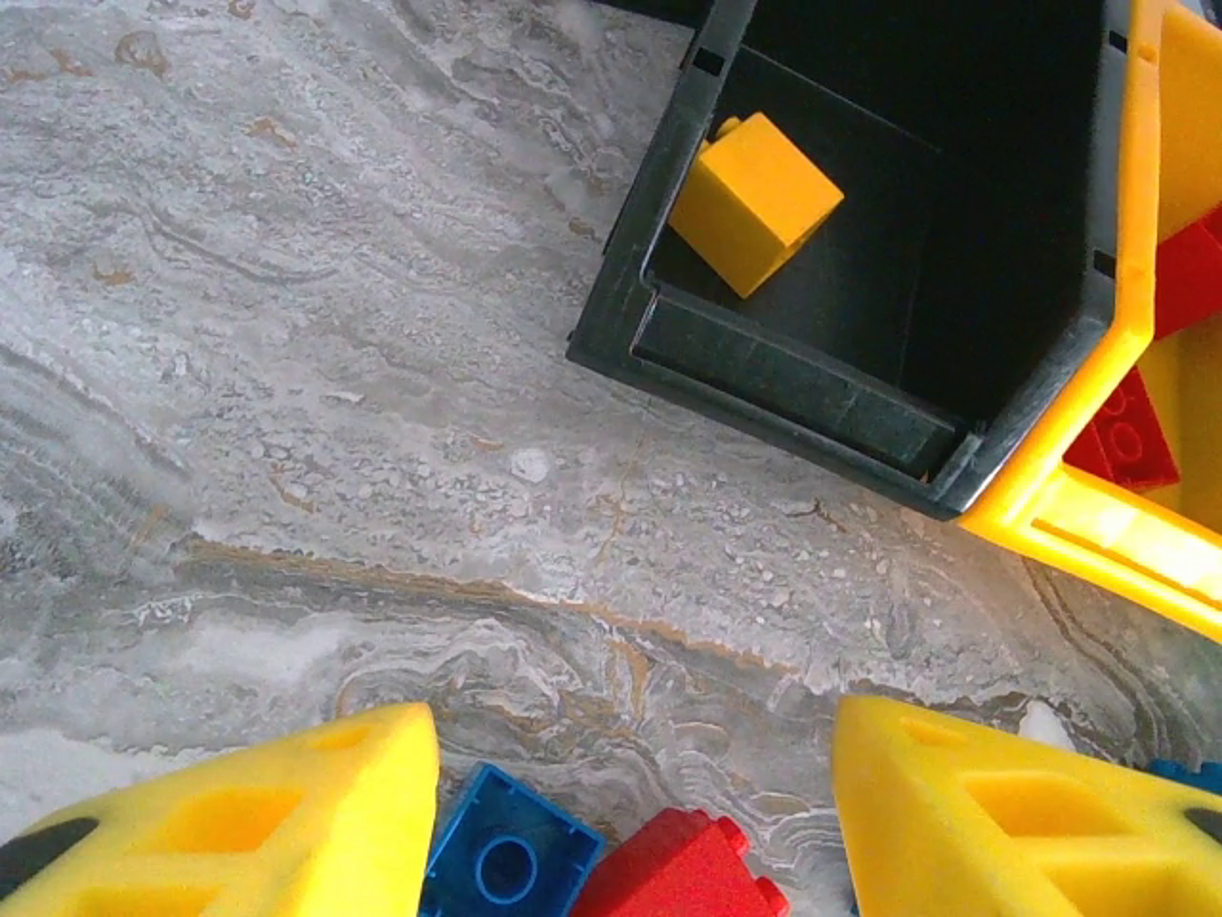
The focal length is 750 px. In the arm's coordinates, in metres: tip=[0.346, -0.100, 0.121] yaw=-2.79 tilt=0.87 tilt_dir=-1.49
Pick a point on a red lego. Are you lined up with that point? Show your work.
Red lego: pixel (680, 868)
Spot straight below the gripper: (505, 748)
Error right in the picture ≈ 0.034 m
Error up in the picture ≈ -0.024 m
Picture right, in the arm's axes = (cos(yaw), sin(yaw)) = (cos(-2.79), sin(-2.79)) = (-0.939, -0.344)
Picture up, in the arm's axes = (-sin(yaw), cos(yaw)) = (0.344, -0.939)
Move = error right × picture right + error up × picture up = 0.034 × (-0.939, -0.344) + (-0.024) × (0.344, -0.939) = (-0.040, 0.011) m
New position = tip + move = (0.346, -0.100) + (-0.040, 0.011) = (0.306, -0.089) m
Distance to move = √((-0.040)² + 0.011²) = 0.041 m
Lined up (within 0.02 m)? 0.041 ≥ 0.02, so no
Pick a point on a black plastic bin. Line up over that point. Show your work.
Black plastic bin: pixel (902, 354)
Spot straight below the gripper: (505, 748)
Error right in the picture ≈ 0.128 m
Error up in the picture ≈ 0.129 m
Picture right, in the arm's axes = (cos(yaw), sin(yaw)) = (cos(-2.79), sin(-2.79)) = (-0.939, -0.344)
Picture up, in the arm's axes = (-sin(yaw), cos(yaw)) = (0.344, -0.939)
Move = error right × picture right + error up × picture up = 0.128 × (-0.939, -0.344) + 0.129 × (0.344, -0.939) = (-0.076, -0.165) m
New position = tip + move = (0.346, -0.100) + (-0.076, -0.165) = (0.270, -0.265) m
Distance to move = √((-0.076)² + (-0.165)²) = 0.182 m
Already lined up (within 0.02 m)? 0.182 ≥ 0.02, so no
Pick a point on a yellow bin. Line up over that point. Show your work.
Yellow bin: pixel (1152, 545)
Spot straight below the gripper: (505, 748)
Error right in the picture ≈ 0.173 m
Error up in the picture ≈ 0.054 m
Picture right, in the arm's axes = (cos(yaw), sin(yaw)) = (cos(-2.79), sin(-2.79)) = (-0.939, -0.344)
Picture up, in the arm's axes = (-sin(yaw), cos(yaw)) = (0.344, -0.939)
Move = error right × picture right + error up × picture up = 0.173 × (-0.939, -0.344) + 0.054 × (0.344, -0.939) = (-0.144, -0.110) m
New position = tip + move = (0.346, -0.100) + (-0.144, -0.110) = (0.202, -0.210) m
Distance to move = √((-0.144)² + (-0.110)²) = 0.181 m
Already lined up (within 0.02 m)? 0.181 ≥ 0.02, so no
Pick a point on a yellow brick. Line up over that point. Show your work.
Yellow brick: pixel (753, 201)
Spot straight below the gripper: (505, 748)
Error right in the picture ≈ 0.058 m
Error up in the picture ≈ 0.151 m
Picture right, in the arm's axes = (cos(yaw), sin(yaw)) = (cos(-2.79), sin(-2.79)) = (-0.939, -0.344)
Picture up, in the arm's axes = (-sin(yaw), cos(yaw)) = (0.344, -0.939)
Move = error right × picture right + error up × picture up = 0.058 × (-0.939, -0.344) + 0.151 × (0.344, -0.939) = (-0.003, -0.162) m
New position = tip + move = (0.346, -0.100) + (-0.003, -0.162) = (0.343, -0.262) m
Distance to move = √((-0.003)² + (-0.162)²) = 0.162 m
Already lined up (within 0.02 m)? 0.162 ≥ 0.02, so no
